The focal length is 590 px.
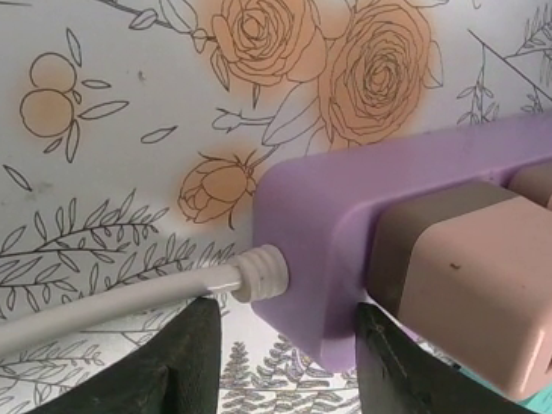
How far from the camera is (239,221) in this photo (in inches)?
6.13

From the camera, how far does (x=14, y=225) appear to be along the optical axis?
12.0cm

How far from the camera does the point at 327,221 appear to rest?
0.13m

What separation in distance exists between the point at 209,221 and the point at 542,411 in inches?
7.57

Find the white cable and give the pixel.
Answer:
(29,334)

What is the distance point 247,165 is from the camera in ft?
0.49

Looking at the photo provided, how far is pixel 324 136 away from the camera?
162 millimetres

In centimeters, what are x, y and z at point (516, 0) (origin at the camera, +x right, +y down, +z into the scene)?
(7.7, -6.6, 19.1)

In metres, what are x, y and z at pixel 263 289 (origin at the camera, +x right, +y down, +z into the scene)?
(-0.003, 0.020, 0.145)

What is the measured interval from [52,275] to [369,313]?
70 millimetres

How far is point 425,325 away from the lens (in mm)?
125

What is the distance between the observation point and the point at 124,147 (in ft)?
0.42

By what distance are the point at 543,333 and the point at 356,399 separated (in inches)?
4.99

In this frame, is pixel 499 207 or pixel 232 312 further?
pixel 232 312

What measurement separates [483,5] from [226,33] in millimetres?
92

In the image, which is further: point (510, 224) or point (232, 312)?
point (232, 312)

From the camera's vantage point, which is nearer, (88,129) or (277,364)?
(88,129)

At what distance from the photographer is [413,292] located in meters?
0.13
